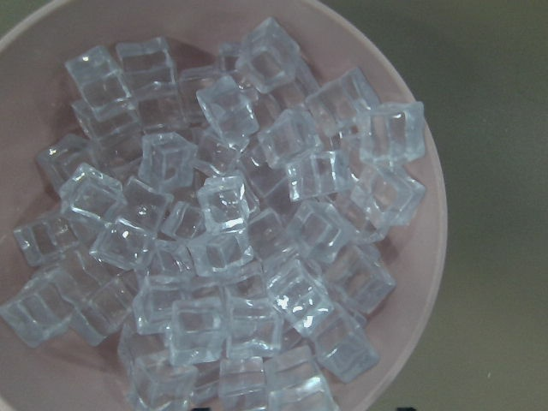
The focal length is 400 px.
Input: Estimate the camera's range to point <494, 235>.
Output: I'd say 0.280 metres.
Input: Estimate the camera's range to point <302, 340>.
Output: I'd say 0.181 metres.
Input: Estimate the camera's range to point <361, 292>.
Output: I'd say 0.185 metres.
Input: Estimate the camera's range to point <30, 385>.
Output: I'd say 0.147 metres.
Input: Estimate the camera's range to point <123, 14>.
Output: I'd say 0.169 metres.
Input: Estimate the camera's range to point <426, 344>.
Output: I'd say 0.265 metres.
